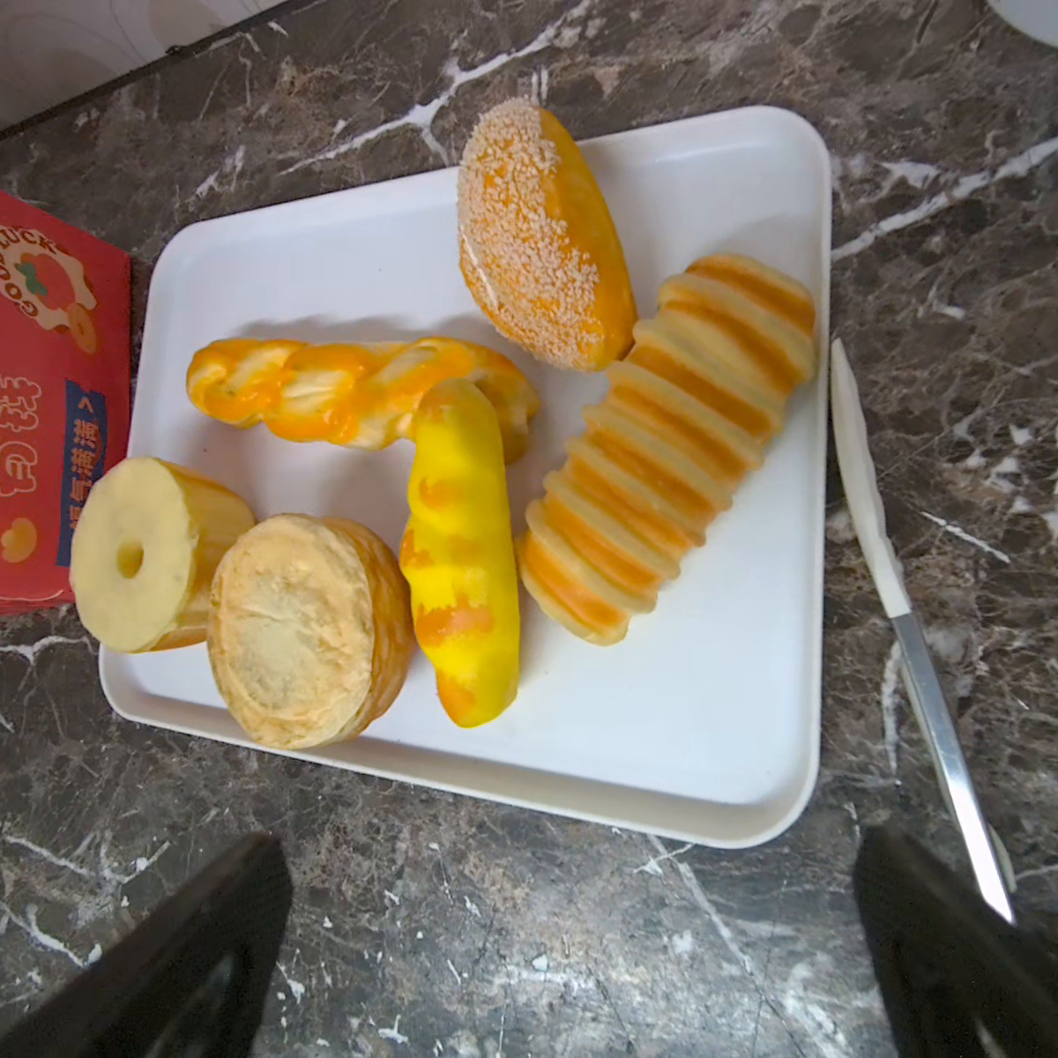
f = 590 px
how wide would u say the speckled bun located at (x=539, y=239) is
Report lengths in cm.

6.4 cm

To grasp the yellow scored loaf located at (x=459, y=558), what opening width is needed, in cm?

4.4 cm

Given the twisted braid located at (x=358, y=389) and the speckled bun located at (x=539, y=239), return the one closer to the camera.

the speckled bun

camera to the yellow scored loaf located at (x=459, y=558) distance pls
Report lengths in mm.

216 mm

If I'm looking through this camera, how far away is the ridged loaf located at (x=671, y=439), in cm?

20.9 cm

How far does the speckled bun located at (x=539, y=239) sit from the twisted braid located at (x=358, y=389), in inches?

4.3 in

